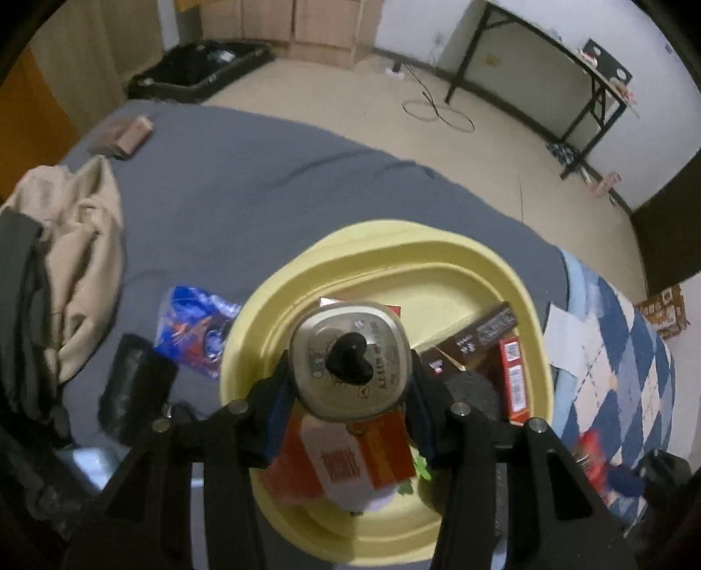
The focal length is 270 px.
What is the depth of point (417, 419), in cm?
8.2
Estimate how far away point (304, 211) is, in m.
0.23
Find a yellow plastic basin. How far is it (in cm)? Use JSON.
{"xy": [438, 245], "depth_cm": 19.7}
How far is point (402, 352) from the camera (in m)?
0.09
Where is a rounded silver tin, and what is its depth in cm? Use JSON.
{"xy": [350, 359], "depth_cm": 8.8}
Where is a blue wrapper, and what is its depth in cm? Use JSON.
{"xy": [192, 329], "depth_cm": 17.3}
